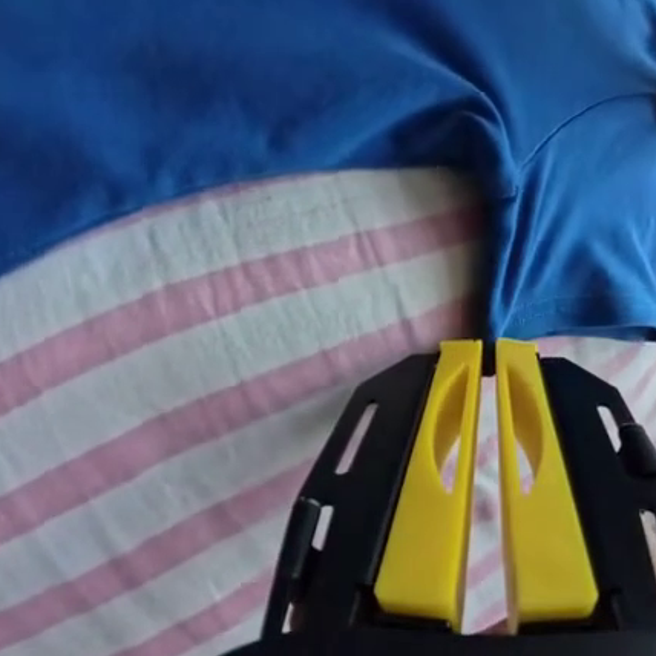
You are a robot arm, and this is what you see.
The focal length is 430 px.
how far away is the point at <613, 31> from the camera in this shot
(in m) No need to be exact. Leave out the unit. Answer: 0.16
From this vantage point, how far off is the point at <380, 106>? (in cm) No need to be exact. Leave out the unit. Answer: 13
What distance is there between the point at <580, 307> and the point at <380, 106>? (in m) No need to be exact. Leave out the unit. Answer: 0.13
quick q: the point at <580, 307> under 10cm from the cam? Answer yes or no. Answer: no
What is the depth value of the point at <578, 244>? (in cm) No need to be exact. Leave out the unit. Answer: 17
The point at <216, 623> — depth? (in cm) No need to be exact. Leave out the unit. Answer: 14
